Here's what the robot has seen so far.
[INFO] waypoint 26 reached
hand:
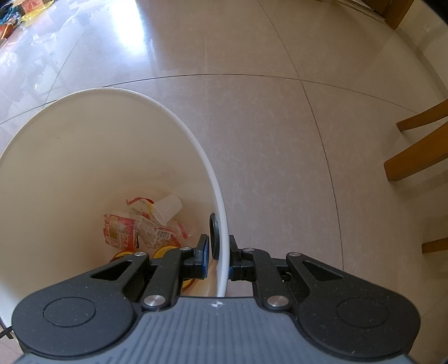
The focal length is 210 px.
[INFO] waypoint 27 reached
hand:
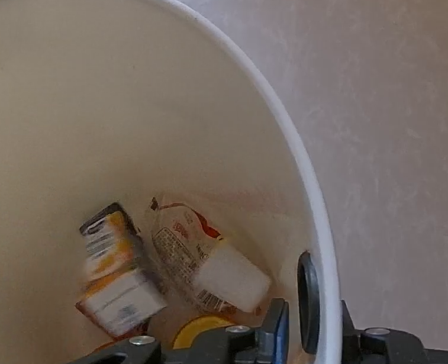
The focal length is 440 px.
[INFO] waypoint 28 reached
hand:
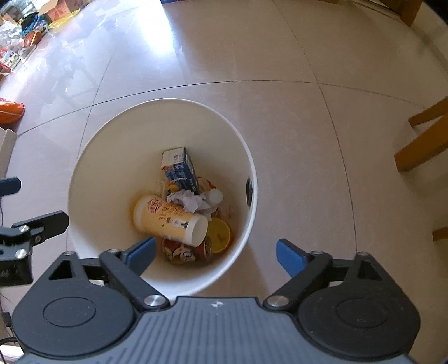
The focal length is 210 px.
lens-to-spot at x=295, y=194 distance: 49 cm
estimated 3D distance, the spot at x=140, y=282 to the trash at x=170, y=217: 29 cm
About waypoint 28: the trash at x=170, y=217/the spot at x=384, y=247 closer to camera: The trash at x=170, y=217
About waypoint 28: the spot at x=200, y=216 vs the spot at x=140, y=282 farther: The spot at x=200, y=216
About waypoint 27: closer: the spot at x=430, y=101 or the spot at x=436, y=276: The spot at x=436, y=276
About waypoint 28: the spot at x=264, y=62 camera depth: 61 cm
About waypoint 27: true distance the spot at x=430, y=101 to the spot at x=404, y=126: 4 cm
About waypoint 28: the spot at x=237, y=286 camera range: 44 cm
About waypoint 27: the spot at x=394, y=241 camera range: 38 cm
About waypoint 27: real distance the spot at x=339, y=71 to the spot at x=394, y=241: 19 cm
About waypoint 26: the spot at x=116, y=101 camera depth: 14 cm
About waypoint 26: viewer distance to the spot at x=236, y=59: 52 cm
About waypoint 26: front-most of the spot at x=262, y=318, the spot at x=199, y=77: The spot at x=262, y=318
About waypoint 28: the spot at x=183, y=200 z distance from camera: 34 cm
